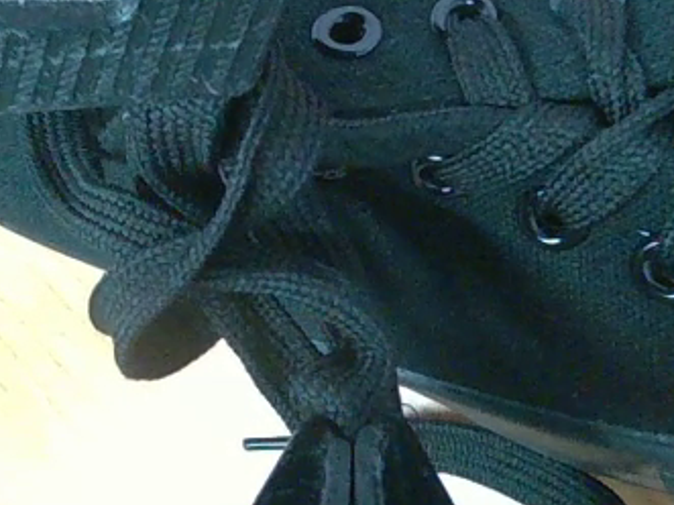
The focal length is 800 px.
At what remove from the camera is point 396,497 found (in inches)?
2.82

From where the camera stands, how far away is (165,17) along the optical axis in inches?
2.95

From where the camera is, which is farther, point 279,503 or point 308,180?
point 308,180

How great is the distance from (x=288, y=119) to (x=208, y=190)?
0.01 meters

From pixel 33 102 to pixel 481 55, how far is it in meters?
0.06

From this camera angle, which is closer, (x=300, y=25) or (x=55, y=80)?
(x=55, y=80)

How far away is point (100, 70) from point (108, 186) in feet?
0.10

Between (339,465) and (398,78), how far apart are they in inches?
2.01

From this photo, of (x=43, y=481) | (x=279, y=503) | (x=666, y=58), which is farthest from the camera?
(x=43, y=481)

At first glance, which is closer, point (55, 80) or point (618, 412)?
point (55, 80)

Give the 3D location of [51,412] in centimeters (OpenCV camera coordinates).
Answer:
(-6.9, 3.8, 19.8)

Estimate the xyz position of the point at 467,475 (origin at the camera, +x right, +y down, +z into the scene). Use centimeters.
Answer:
(2.2, 3.8, 14.1)

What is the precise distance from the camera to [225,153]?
98 mm

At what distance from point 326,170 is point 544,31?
1.36 inches

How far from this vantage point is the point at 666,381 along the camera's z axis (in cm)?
10.4

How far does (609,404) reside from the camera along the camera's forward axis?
0.11 meters

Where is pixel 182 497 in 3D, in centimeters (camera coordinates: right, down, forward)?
(-3.3, 5.2, 17.7)

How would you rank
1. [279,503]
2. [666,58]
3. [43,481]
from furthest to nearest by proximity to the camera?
[43,481], [666,58], [279,503]

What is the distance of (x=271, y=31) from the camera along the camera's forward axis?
7.8 cm

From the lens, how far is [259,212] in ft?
0.32

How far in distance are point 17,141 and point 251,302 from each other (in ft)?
0.14

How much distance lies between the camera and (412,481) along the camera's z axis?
75mm

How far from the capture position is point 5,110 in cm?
7.8
